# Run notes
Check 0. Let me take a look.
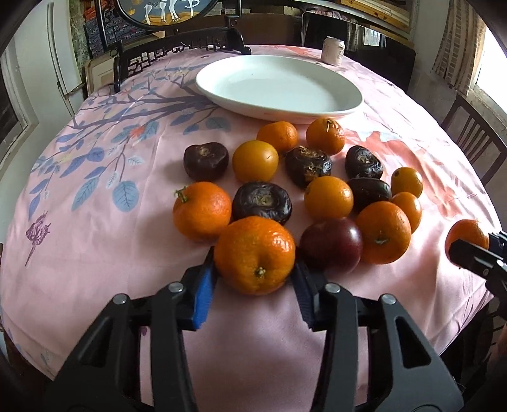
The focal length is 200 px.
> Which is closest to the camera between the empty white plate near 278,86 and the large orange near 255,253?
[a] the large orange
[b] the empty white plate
a
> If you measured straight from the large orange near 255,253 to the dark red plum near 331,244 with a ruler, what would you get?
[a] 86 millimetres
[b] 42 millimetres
b
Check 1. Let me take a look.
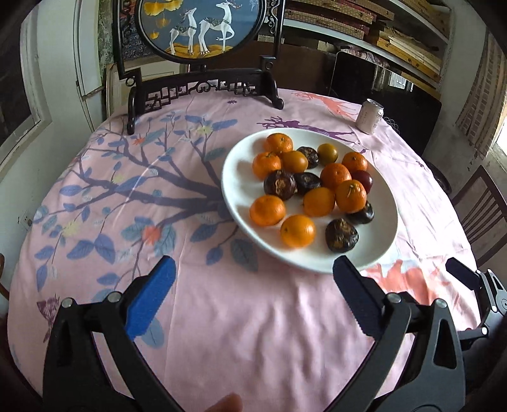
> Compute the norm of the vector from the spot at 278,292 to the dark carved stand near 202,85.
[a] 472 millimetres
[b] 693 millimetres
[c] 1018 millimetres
a
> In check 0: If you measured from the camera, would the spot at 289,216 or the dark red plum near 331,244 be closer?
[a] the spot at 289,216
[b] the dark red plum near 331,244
b
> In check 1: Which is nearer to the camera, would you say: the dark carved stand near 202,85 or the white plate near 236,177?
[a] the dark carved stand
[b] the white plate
b
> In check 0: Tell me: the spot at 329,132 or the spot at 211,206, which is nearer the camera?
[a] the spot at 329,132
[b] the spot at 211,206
b
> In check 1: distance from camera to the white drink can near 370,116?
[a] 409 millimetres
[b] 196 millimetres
a
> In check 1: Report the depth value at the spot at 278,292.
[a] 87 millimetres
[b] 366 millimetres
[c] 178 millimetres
c
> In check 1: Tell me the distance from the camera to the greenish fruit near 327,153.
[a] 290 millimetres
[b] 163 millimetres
a
